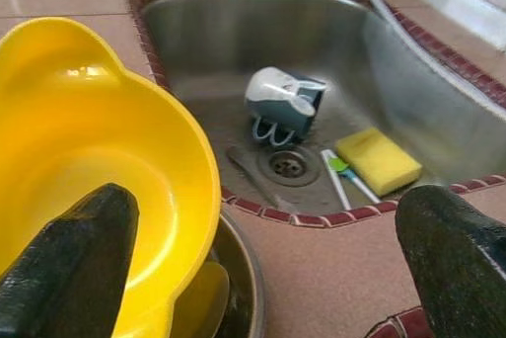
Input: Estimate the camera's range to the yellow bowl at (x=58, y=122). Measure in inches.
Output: About 7.0 inches from the camera.
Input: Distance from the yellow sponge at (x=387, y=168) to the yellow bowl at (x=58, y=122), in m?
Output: Estimated: 0.412 metres.
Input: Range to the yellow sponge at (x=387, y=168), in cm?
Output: About 49.6 centimetres.
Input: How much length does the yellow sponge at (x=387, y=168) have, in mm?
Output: Maybe 96 millimetres.
